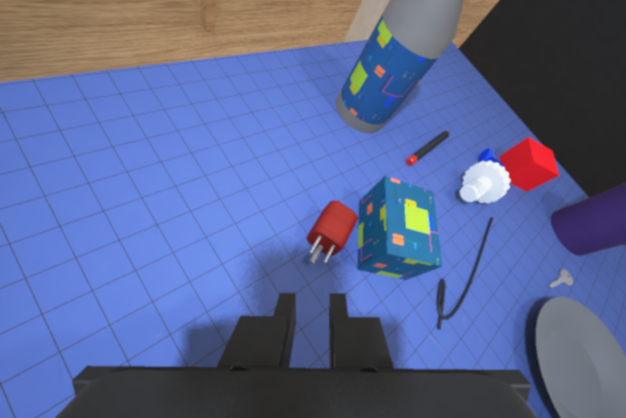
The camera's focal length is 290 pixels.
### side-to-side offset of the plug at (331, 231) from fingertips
1.0 cm to the right

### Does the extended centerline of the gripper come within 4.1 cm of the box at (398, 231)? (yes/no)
No

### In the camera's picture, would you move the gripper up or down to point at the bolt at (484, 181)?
Up

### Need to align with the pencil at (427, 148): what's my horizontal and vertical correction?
12.7 cm to the right / 5.9 cm up

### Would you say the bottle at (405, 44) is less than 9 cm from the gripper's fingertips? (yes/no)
No

